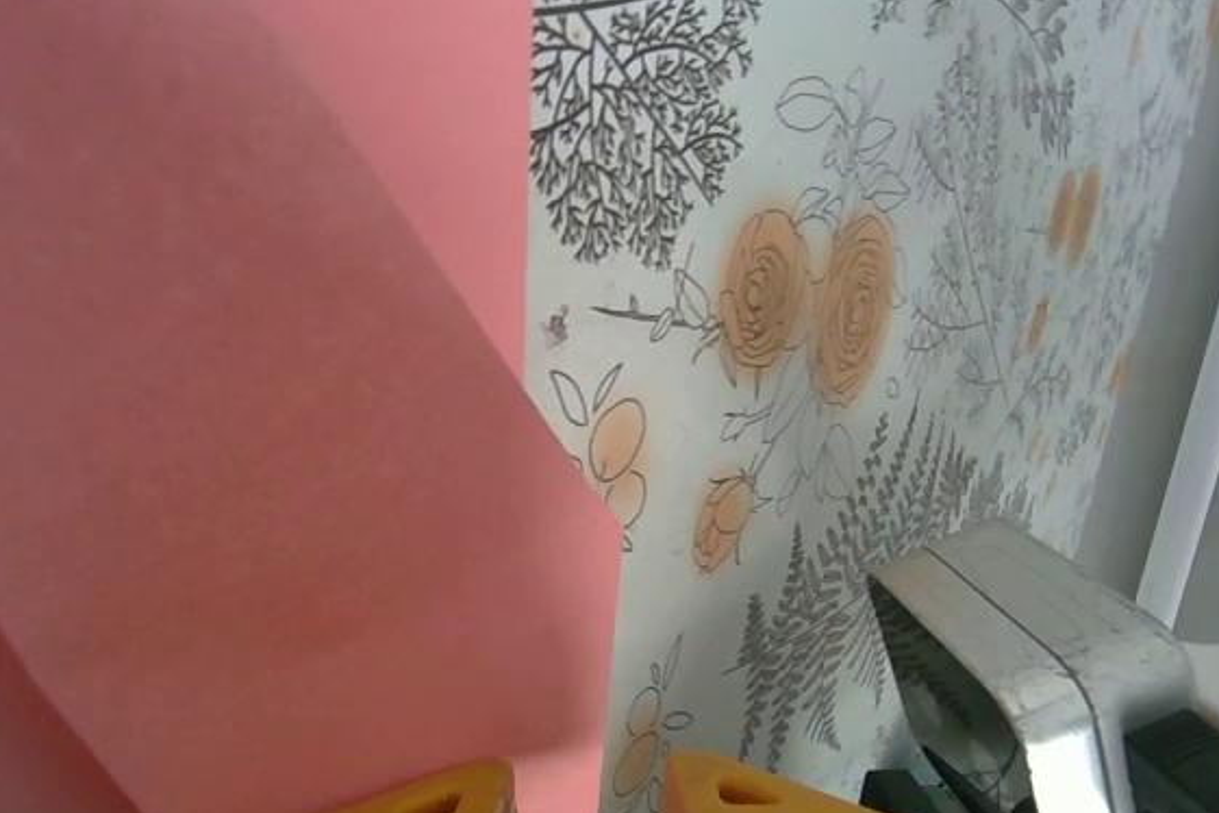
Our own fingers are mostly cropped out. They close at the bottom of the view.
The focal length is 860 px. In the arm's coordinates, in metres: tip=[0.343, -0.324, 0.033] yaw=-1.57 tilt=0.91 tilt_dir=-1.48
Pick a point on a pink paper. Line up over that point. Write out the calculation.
Pink paper: at (216, 444)
Going straight down, the gripper lands at: (515, 758)
Gap right in the image ~ -0.026 m
Gap up in the image ~ 0.045 m
Image right, in the arm's axes = (cos(yaw), sin(yaw)) = (cos(-1.57), sin(-1.57)) = (0.001, -1.000)
Image up, in the arm's axes = (-sin(yaw), cos(yaw)) = (1.000, 0.001)
Move = gap right * image right + gap up * image up = -0.026 * (0.001, -1.000) + 0.045 * (1.000, 0.001) = (0.045, 0.026) m
New position = tip + move = (0.343, -0.324) + (0.045, 0.026) = (0.388, -0.298) m
Length of the move = sqrt(0.045**2 + 0.026**2) = 0.052 m
Lined up to begin with (within 0.02 m)? 0.052 >= 0.02, so no
